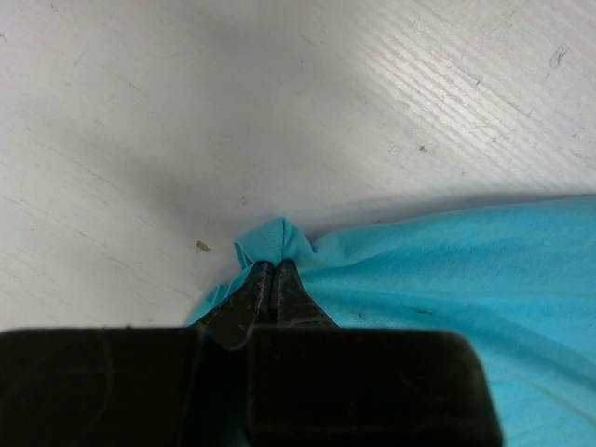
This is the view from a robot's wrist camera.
**Question:** Along the viewing direction, how far away is the spot at (178, 107), in inches?
**Answer:** 5.6 in

**Question:** Along the viewing direction, how far away is the spot at (329, 37), in inches?
**Answer:** 5.0 in

**Question:** Along the viewing direction, how far away is the spot at (299, 28), in inches?
**Answer:** 5.0 in

**Question:** Along the viewing direction, how far away is the spot at (300, 228), in inches?
**Answer:** 6.2 in

**Question:** Along the viewing direction, how far away is the spot at (311, 163), in inches?
**Answer:** 5.7 in

**Question:** Along the viewing direction, how far away is the spot at (239, 164), in inches?
**Answer:** 5.9 in

**Question:** Is the spot at (284, 115) in excess of 8 in from the lens?
**Answer:** no

